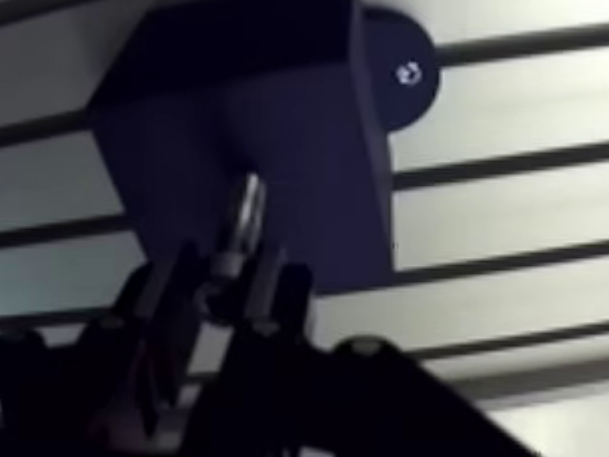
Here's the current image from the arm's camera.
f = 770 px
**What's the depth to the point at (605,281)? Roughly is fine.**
13in

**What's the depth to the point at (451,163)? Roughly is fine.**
12in

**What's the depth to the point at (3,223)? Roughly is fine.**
13in

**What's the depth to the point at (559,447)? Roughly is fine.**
15in

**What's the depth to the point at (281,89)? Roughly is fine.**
8in

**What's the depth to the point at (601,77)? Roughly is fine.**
10in

